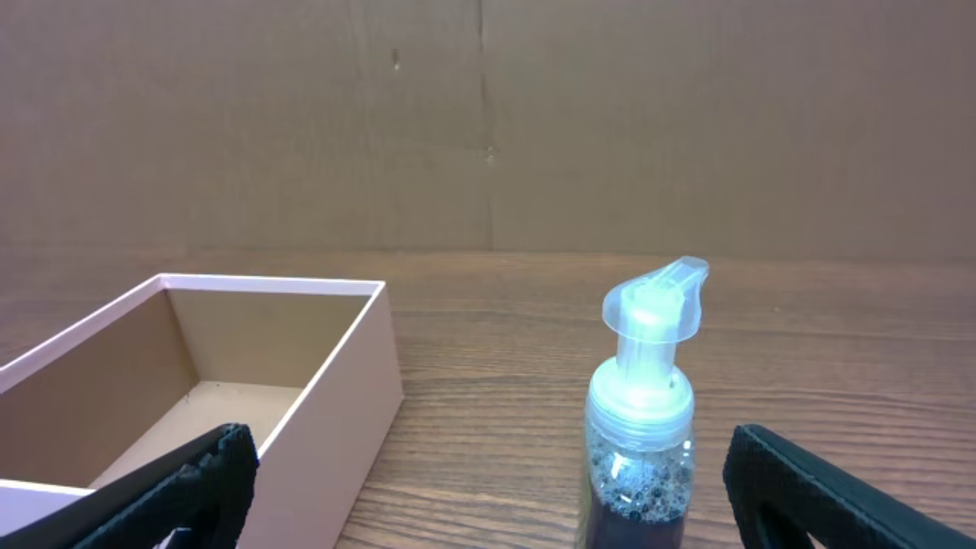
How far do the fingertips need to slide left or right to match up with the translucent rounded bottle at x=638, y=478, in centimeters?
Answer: right: 5.8 centimeters
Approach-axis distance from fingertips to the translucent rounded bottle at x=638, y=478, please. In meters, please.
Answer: 0.065 meters
